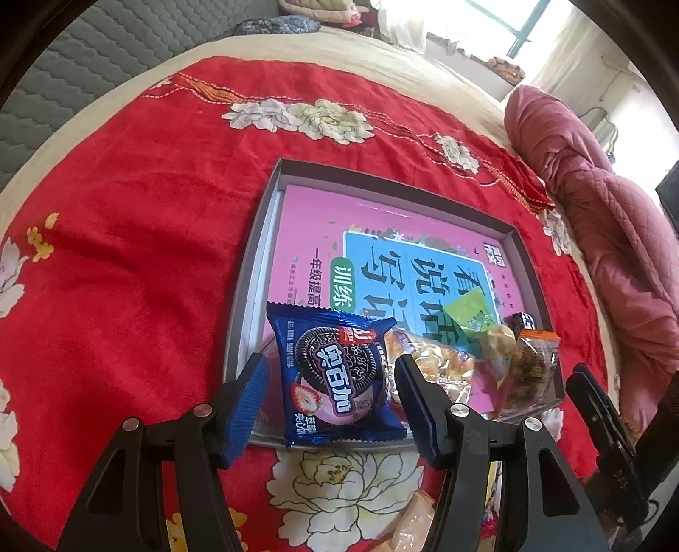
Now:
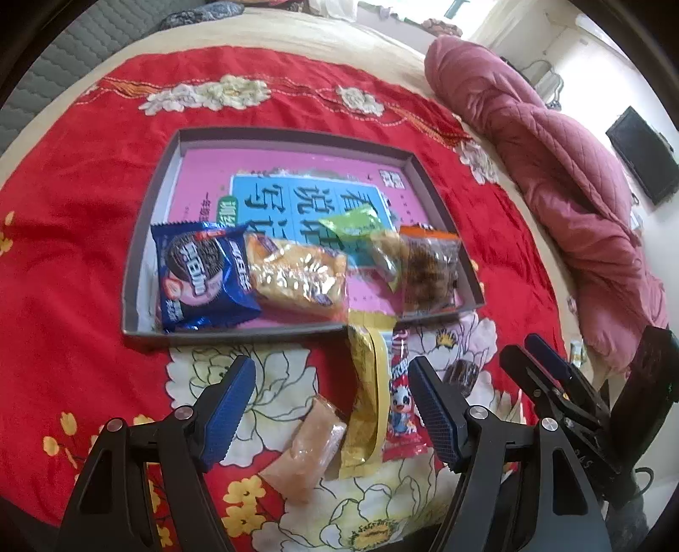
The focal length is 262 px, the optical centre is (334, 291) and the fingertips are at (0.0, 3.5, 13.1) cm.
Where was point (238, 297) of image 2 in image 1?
[384, 414]
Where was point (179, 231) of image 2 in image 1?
[308, 318]
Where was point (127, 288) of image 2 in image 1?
[228, 376]
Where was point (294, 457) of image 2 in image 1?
[393, 547]
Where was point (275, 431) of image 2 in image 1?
[375, 523]
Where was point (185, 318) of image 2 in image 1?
[317, 432]
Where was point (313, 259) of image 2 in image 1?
[447, 363]
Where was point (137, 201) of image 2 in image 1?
[227, 243]
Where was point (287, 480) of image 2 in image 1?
out of view
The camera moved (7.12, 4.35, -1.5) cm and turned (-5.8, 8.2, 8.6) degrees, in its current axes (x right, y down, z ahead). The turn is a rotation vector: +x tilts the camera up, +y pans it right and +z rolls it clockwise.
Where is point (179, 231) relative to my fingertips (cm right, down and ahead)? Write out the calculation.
Same point in image 1: (308, 318)
Lens distortion: too large to triangulate
Depth by eye ≈ 14.4 cm
Right of the camera ≈ -9.9 cm
Down from the camera ≈ -3.8 cm
Offset = (right, down, depth) - fingertips = (-9.9, -3.8, 14.4) - (0.0, 3.5, 13.1) = (-9.9, -7.3, 1.3) cm
If I closed now, would that point be between the fingertips? no
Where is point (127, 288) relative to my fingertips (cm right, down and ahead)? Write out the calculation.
Same point in image 1: (228, 376)
Lens distortion: too large to triangulate
Depth by eye ≈ 13.5 cm
Right of the camera ≈ -13.7 cm
Down from the camera ≈ -0.2 cm
Offset = (right, down, depth) - fingertips = (-13.7, -0.2, 13.5) - (0.0, 3.5, 13.1) = (-13.7, -3.7, 0.4) cm
If I closed now, would that point be between the fingertips? no
